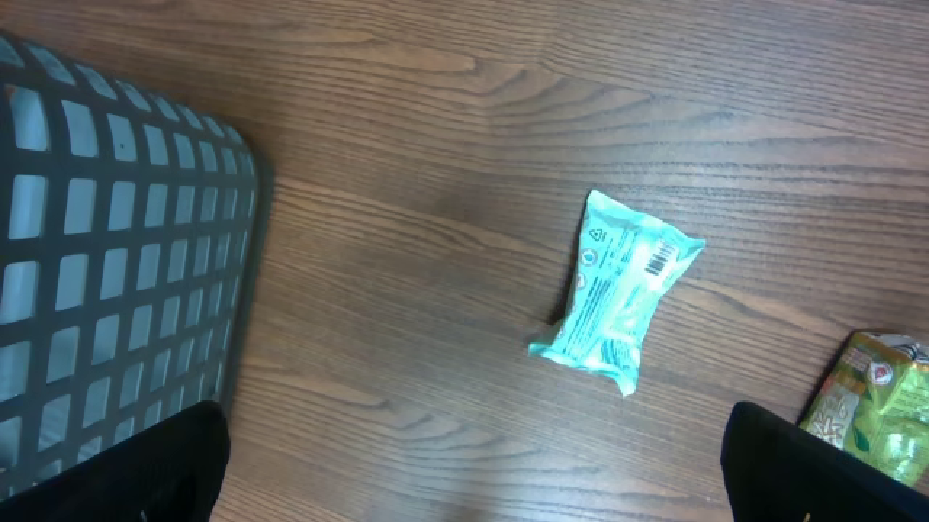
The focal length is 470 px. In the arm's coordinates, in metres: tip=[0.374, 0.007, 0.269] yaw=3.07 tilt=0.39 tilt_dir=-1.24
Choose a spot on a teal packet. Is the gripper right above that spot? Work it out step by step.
Teal packet: at (636, 253)
Spot straight below the gripper: (523, 272)
Offset right in the picture ≈ 0.079 m
Offset up in the picture ≈ 0.019 m
Picture right, in the arm's axes = (cos(yaw), sin(yaw)) = (cos(3.07), sin(3.07)) = (-0.997, 0.072)
Picture up, in the arm's axes = (-sin(yaw), cos(yaw)) = (-0.072, -0.997)
Move = offset right × picture right + offset up × picture up = 0.079 × (-0.997, 0.072) + 0.019 × (-0.072, -0.997) = (-0.080, -0.013) m
Goal = tip + move = (0.374, 0.007) + (-0.080, -0.013) = (0.294, -0.006) m
Length of the move = √((-0.080)² + (-0.013)²) = 0.081 m
Lined up (within 0.02 m)? 0.081 ≥ 0.02, so no
